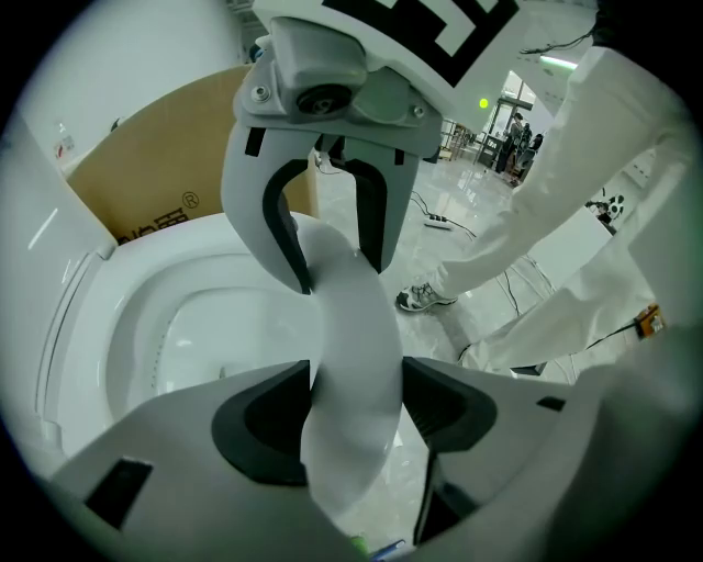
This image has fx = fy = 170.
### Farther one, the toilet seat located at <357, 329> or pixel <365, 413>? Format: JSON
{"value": "toilet seat located at <357, 329>"}

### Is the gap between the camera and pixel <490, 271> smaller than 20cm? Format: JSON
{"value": false}

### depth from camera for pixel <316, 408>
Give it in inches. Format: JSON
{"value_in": 3.0}

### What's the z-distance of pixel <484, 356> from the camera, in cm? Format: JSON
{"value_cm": 35.2}

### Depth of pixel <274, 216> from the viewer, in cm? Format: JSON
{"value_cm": 7.5}

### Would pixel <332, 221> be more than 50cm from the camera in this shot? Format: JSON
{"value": true}

